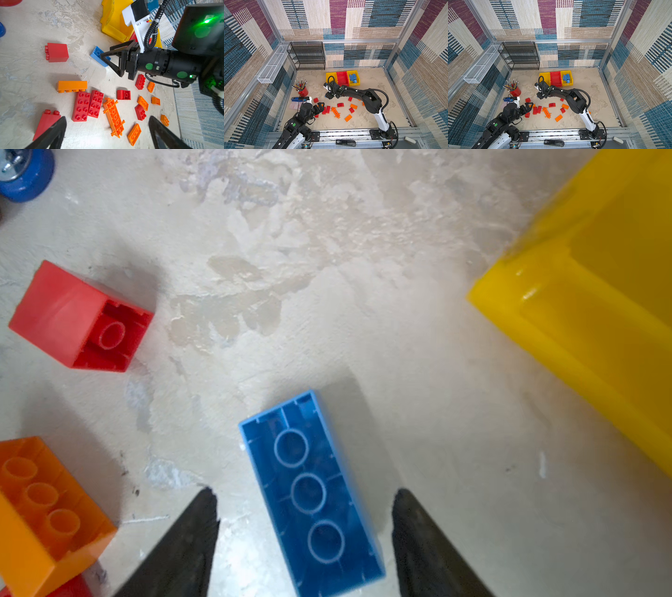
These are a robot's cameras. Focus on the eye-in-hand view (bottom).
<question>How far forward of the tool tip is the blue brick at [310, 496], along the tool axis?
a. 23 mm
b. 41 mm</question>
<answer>a</answer>
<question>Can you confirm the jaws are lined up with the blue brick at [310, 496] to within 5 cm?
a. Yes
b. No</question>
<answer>a</answer>
